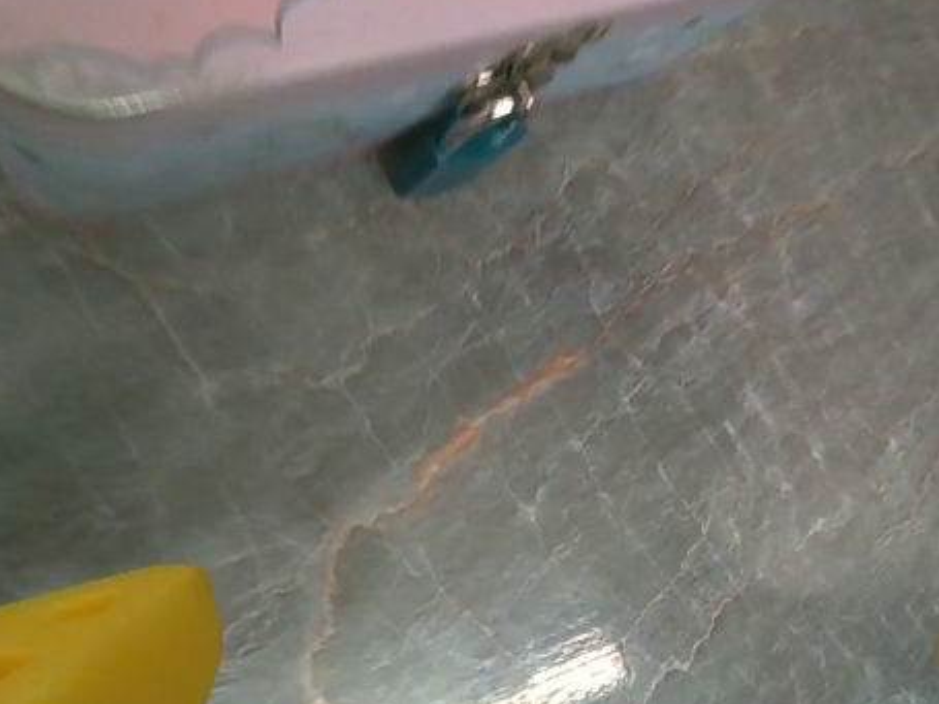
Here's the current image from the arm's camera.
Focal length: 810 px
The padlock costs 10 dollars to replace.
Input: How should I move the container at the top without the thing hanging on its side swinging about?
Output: Lift it slowly and keep it level.
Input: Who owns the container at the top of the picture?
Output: The photo can't tell me that.
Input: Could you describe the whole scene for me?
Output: A pink and pale blue container sits at the top of the view, with a teal padlock-like piece and some metal hardware on its side. It rests on a shiny grey surface with white and orange-brown veins like marble. A yellow gripper finger pokes in at the lower left.
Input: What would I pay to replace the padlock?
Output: 10 dollars
Input: How far must you still advance to be level with the teal padlock seen at <450, 155>?
Output: 9.9 centimetres
